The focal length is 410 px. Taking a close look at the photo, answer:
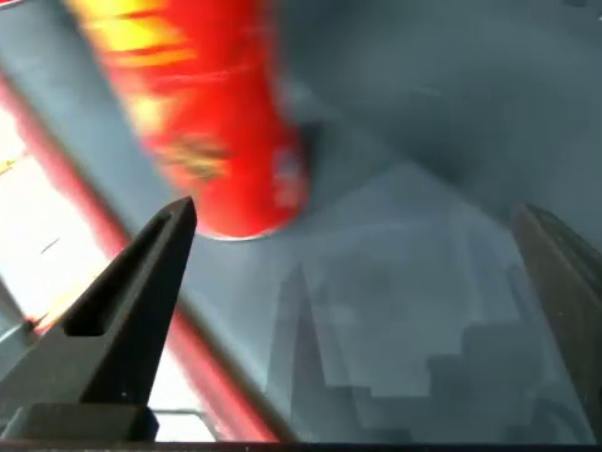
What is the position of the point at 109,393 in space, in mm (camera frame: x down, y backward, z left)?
(30, -75, 34)

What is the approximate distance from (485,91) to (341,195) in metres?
0.115

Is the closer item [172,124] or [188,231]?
[188,231]

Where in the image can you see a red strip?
[117,251]

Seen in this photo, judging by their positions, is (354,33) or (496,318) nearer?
(496,318)

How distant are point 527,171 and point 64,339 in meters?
0.216

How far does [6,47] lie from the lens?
31.1 cm

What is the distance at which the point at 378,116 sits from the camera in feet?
0.784

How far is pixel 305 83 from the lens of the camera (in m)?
0.259

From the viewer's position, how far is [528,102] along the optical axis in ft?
0.764

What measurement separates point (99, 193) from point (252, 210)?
0.334ft

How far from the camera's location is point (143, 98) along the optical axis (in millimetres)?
138

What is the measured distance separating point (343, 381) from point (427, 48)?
21.6 centimetres

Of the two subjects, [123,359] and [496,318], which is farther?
[496,318]

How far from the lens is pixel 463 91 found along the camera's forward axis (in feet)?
0.793

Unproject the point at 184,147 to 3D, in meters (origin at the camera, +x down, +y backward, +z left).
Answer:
(-0.028, -0.152, 0.042)

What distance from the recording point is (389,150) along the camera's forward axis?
0.225m

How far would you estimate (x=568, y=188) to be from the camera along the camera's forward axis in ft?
0.663
